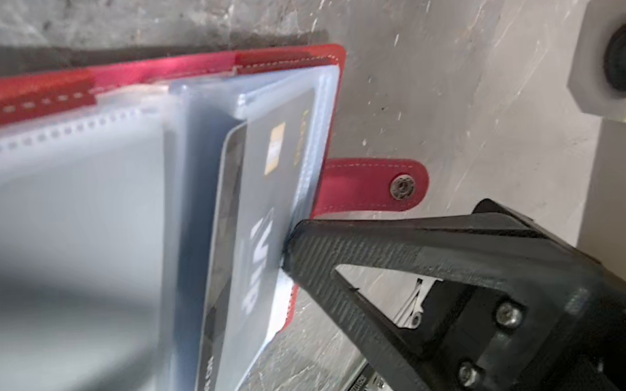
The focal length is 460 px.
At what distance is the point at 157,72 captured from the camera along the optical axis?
0.081 meters

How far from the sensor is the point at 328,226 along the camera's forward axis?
149mm

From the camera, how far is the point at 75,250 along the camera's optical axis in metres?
0.065

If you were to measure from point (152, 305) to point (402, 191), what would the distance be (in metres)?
0.130

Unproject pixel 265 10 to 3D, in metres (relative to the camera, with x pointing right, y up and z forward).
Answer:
(-0.013, 0.044, 0.116)

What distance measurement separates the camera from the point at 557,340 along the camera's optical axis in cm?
14.3

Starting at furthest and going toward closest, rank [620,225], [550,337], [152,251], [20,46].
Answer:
[620,225] → [550,337] → [152,251] → [20,46]

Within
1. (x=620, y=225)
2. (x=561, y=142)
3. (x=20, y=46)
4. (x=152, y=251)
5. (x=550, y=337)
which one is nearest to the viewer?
(x=20, y=46)

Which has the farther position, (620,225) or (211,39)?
(620,225)

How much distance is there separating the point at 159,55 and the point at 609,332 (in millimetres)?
139

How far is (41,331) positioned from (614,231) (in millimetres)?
171

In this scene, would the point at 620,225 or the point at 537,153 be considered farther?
the point at 537,153

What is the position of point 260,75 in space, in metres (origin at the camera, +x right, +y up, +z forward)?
(-0.013, 0.026, 0.107)

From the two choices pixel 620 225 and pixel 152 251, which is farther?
pixel 620 225

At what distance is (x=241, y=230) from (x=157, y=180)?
0.034 metres

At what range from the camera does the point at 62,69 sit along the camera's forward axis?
0.214 ft

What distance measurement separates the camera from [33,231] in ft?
0.185

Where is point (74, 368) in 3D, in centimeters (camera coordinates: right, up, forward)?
(-4.1, -2.8, 7.2)

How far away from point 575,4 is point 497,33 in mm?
83

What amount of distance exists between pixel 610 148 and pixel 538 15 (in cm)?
53.9

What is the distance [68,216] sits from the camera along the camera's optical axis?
6.1 cm

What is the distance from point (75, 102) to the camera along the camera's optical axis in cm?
6.2

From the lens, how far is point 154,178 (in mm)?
77
